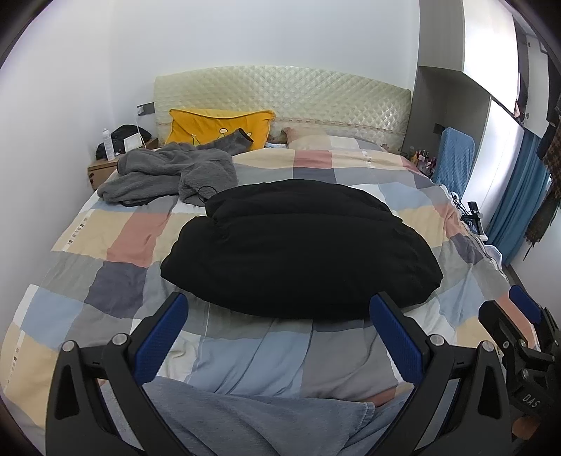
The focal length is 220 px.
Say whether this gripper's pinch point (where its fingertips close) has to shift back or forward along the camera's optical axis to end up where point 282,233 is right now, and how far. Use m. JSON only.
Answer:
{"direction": "forward", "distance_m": 0.220}

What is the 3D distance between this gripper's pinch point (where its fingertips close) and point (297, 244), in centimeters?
21.4

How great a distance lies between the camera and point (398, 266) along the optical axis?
0.35m

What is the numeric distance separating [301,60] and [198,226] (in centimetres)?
129.7

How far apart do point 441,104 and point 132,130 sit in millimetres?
2342

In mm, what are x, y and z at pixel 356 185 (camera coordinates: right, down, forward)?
(314, -183, 819)

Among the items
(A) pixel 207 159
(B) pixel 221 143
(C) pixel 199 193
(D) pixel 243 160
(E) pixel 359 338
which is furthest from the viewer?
(B) pixel 221 143

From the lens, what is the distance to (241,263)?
333 millimetres

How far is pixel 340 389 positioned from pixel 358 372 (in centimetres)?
4.5

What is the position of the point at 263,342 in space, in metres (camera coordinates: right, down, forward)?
(-0.025, 0.192, 0.339)

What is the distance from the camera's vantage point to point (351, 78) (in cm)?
105.2

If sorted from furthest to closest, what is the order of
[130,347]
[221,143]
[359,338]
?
[221,143] → [359,338] → [130,347]

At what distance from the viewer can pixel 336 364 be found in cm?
30.7

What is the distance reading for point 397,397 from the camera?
248mm

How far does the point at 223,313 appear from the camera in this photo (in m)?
0.39

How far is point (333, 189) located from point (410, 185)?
666mm

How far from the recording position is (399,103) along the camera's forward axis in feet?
3.70

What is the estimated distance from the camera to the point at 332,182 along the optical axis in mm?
850

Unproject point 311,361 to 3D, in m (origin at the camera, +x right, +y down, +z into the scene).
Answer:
(0.057, 0.222, 0.318)

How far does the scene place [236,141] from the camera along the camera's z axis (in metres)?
1.03

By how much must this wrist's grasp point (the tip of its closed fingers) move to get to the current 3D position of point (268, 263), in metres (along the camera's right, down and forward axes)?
(-0.014, 0.016, 0.200)

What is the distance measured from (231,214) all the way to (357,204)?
0.850ft

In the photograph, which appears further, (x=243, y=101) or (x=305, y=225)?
(x=243, y=101)

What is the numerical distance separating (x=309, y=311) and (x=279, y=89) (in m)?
1.26

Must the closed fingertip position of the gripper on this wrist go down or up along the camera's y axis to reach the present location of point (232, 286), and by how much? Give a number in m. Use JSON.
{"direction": "down", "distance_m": 0.051}

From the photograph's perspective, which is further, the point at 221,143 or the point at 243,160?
the point at 221,143
